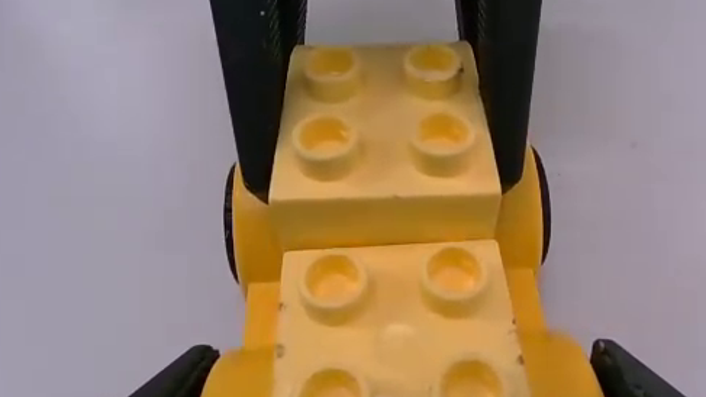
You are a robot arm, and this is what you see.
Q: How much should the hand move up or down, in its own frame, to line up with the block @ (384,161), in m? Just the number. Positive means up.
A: 0.037
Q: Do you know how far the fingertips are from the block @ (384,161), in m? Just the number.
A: 0.037
